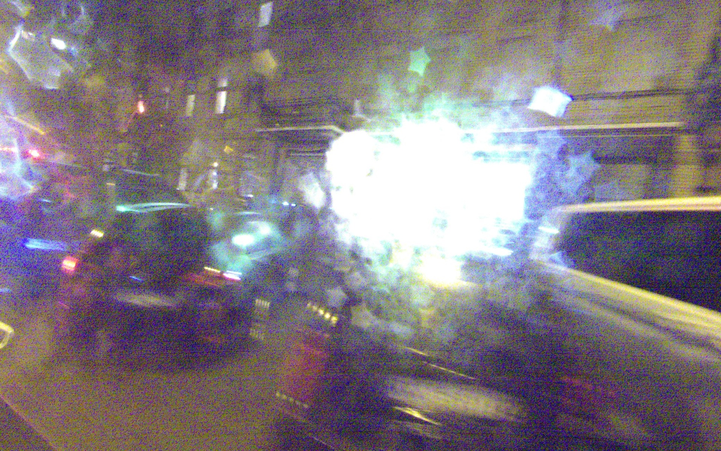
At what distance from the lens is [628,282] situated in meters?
2.80

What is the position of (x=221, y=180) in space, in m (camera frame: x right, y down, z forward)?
(-6.57, -2.49, 17.27)

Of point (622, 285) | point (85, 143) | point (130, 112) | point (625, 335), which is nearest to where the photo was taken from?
point (625, 335)

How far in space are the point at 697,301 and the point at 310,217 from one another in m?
8.31

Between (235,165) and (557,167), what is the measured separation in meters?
13.0

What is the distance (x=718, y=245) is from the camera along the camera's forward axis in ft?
7.19

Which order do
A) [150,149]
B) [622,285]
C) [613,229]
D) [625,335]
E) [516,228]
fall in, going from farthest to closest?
[150,149], [516,228], [613,229], [622,285], [625,335]

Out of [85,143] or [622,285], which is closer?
[622,285]

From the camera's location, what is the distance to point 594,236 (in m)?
3.46

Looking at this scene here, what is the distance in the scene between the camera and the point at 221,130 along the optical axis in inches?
685

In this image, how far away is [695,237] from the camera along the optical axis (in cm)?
240

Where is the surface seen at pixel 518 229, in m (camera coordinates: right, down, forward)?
(4.44, -0.17, 10.51)

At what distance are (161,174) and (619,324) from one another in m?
13.8

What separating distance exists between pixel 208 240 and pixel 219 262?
0.31m

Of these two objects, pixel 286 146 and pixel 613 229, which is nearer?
pixel 613 229

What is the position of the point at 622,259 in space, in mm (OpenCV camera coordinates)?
(2073, 186, 2956)

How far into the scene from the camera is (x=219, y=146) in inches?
687

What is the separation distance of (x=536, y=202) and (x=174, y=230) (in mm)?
9403

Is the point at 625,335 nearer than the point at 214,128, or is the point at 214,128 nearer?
the point at 625,335

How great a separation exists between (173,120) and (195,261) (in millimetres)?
18898

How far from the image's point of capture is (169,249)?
331cm

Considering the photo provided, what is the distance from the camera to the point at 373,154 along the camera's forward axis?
13.2 m

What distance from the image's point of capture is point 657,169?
8.90m
